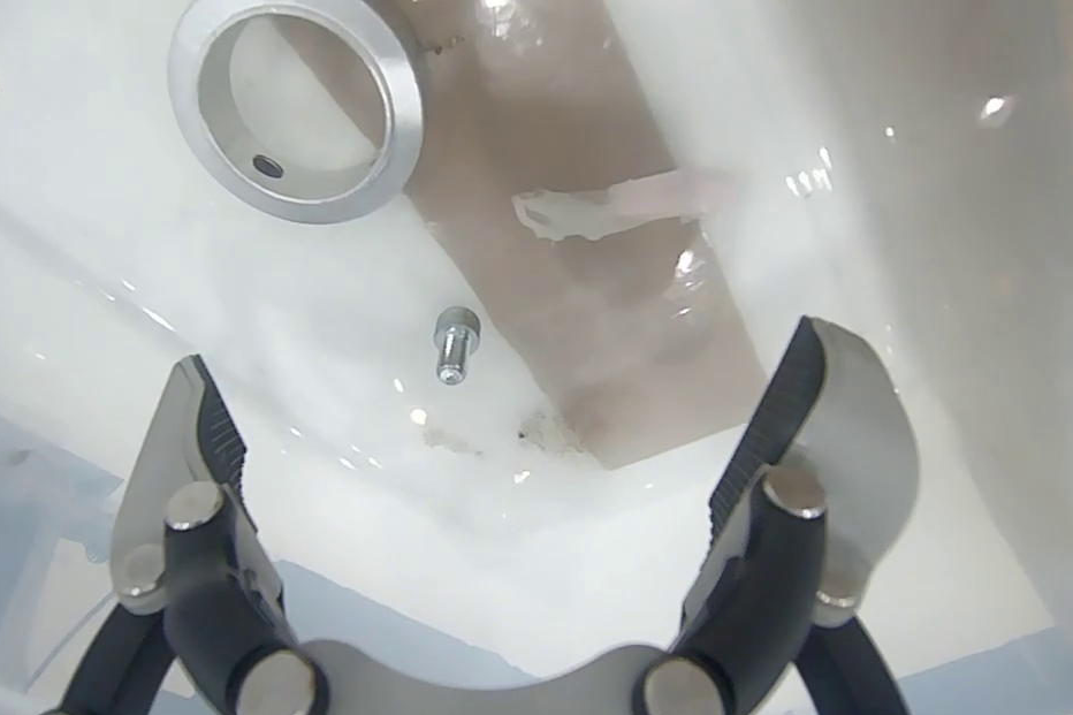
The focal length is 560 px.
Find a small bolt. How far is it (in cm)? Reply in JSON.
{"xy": [450, 348], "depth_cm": 15.3}
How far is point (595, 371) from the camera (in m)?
0.171
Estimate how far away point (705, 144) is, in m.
0.127
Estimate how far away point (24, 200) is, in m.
0.133
